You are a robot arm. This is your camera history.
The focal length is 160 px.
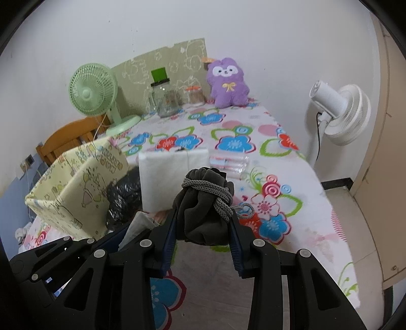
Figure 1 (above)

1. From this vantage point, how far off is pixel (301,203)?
approx. 6.8 inches
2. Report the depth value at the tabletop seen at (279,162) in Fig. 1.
approx. 9.5 inches
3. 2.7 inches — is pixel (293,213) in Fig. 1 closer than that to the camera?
no
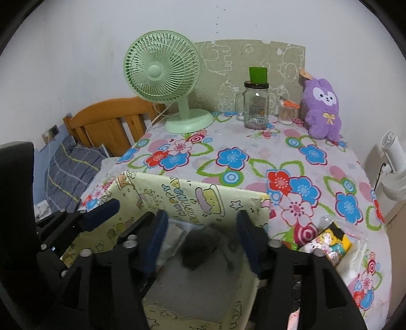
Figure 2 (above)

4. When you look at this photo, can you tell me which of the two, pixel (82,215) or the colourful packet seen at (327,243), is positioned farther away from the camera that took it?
the colourful packet seen at (327,243)
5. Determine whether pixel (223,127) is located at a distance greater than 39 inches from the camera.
no
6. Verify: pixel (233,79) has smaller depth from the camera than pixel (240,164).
no
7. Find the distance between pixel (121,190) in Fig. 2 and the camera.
approx. 8.0 inches
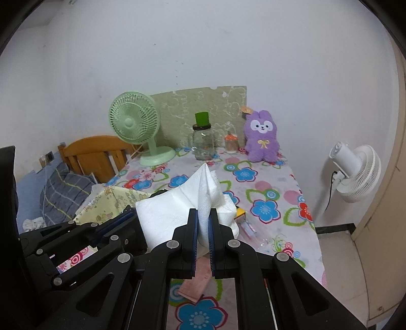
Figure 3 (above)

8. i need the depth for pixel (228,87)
approx. 23.0 inches
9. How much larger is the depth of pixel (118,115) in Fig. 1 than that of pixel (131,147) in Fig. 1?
approx. 6.3 inches
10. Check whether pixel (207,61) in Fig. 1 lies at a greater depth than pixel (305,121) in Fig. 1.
no
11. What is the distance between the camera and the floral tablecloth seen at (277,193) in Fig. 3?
approx. 16.4 inches
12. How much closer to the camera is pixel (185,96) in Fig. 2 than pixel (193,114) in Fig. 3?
11.5 inches
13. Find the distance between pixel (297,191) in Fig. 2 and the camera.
approx. 10.1 inches
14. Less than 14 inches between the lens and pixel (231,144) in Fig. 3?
no
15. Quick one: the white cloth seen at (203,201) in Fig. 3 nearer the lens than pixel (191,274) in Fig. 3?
no
